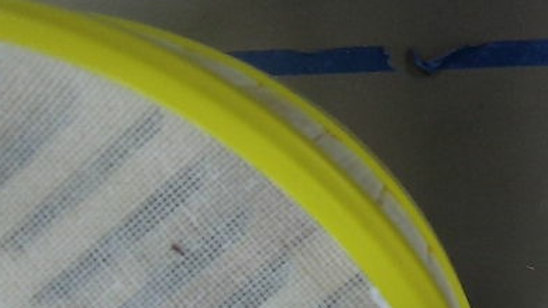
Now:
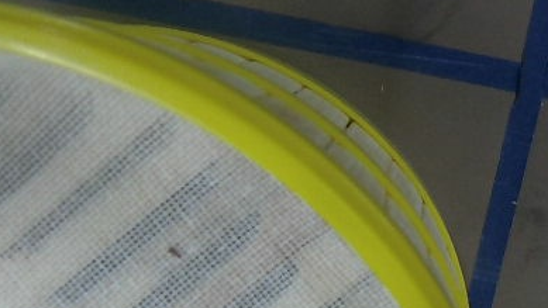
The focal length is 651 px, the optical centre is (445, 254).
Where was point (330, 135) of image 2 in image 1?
moved
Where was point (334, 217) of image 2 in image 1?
moved
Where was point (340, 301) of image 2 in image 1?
moved
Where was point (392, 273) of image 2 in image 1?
moved
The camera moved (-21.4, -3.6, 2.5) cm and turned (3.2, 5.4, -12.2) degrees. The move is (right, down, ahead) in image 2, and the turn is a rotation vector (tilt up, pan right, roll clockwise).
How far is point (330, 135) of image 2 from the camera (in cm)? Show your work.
Match in image 1: it moved, so can't triangulate
Depth ≈ 12.9 cm
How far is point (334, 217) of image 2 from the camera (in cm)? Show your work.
Match in image 1: it moved, so can't triangulate
Depth ≈ 11.3 cm
